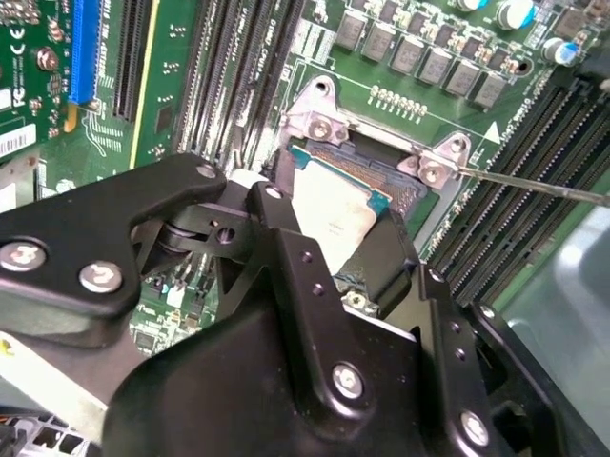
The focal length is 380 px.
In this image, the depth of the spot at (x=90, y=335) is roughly 63mm.
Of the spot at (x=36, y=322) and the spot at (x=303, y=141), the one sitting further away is the spot at (x=303, y=141).
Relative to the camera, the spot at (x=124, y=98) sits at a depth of 140mm.
